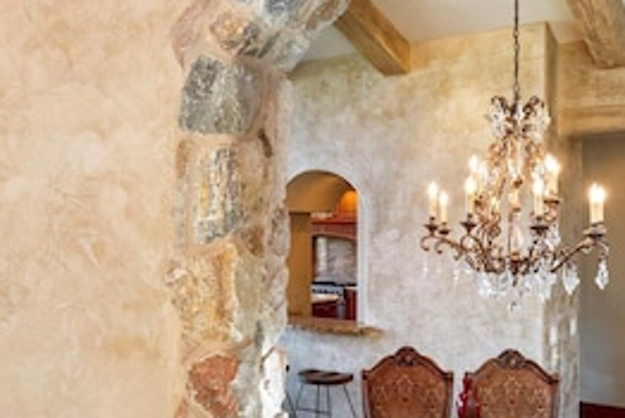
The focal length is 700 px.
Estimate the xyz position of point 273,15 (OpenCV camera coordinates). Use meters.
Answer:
(-0.08, -0.41, 1.53)

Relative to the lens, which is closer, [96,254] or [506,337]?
[96,254]

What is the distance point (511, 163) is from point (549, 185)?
22 cm

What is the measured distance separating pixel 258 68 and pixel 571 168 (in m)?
3.93

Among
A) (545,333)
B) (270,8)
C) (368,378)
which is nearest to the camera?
(270,8)

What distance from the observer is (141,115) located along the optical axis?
165cm

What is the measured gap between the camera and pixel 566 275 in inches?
134

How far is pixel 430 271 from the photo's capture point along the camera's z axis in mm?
4717

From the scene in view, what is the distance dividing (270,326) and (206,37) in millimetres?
682

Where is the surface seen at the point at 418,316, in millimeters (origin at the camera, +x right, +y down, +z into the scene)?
(743, 749, 4767)

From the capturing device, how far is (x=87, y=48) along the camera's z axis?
5.61 ft

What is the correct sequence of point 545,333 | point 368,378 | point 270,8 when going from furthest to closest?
point 545,333, point 368,378, point 270,8

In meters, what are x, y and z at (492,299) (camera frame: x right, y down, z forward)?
(1.18, 0.60, 4.48)

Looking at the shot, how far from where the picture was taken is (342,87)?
522 cm

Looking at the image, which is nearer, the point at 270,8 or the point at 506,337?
the point at 270,8

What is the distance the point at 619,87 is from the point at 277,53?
3.70 metres

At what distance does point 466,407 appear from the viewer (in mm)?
3119

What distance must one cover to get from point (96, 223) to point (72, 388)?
1.30 feet

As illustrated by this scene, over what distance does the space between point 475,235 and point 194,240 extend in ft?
7.39

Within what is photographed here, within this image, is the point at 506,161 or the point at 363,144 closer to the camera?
the point at 506,161

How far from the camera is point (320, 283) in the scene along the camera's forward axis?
946 centimetres

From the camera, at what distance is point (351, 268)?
9.48m

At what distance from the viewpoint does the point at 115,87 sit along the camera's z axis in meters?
1.68
